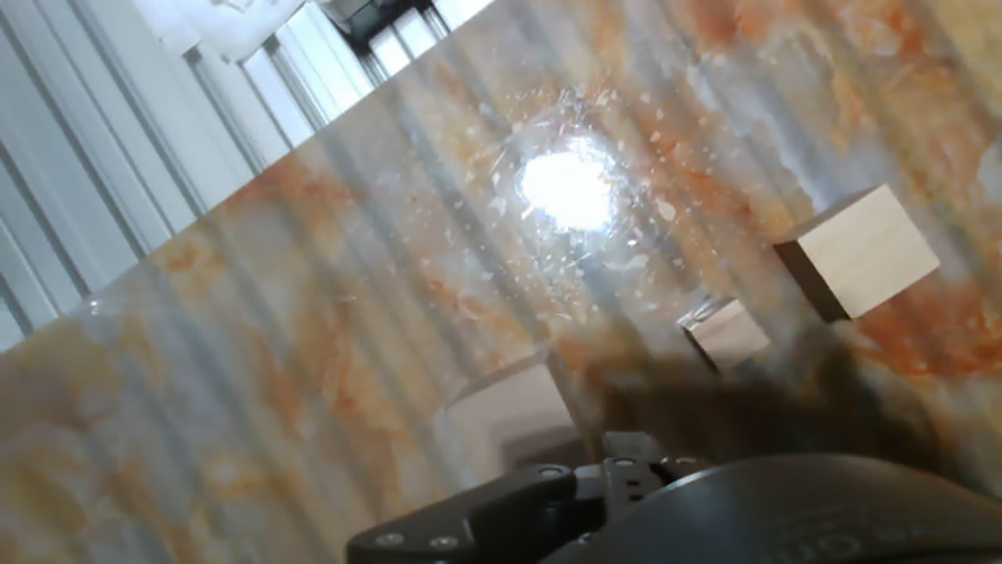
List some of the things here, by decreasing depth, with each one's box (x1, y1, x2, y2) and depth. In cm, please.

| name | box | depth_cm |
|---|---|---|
| wooden block | [679, 299, 770, 371] | 37.3 |
| wooden block | [775, 185, 939, 321] | 35.0 |

